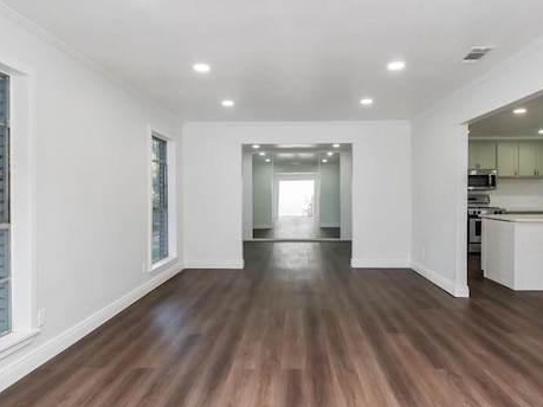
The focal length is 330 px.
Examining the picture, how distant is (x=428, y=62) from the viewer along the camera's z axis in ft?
9.83

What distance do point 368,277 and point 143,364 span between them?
3.54 m

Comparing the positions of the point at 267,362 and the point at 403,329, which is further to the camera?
the point at 403,329

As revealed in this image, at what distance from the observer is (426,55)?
2.83m

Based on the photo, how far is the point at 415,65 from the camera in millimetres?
3085

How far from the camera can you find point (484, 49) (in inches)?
106

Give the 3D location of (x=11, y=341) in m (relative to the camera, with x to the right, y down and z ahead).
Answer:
(-1.82, 0.97, 2.45)

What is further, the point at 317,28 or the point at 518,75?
the point at 518,75

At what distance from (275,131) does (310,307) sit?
3166mm

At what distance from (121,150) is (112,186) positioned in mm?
449

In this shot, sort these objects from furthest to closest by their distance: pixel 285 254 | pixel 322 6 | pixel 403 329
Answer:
pixel 285 254, pixel 403 329, pixel 322 6

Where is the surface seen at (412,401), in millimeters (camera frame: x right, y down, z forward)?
(900, 1258, 2055)

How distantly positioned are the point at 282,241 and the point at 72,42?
269 inches

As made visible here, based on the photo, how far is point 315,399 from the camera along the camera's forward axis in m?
2.12

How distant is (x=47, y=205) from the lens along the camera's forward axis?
2.77 m

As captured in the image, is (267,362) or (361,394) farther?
(267,362)

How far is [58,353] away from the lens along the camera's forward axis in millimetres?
2862

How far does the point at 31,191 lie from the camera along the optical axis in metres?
2.60

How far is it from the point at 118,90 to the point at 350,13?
276cm

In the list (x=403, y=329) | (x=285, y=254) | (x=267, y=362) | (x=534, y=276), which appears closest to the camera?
(x=267, y=362)

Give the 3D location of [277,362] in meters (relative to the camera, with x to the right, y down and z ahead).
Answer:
(0.05, 1.24, 2.59)

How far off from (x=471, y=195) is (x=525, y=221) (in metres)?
3.06

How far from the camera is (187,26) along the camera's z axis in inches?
95.8
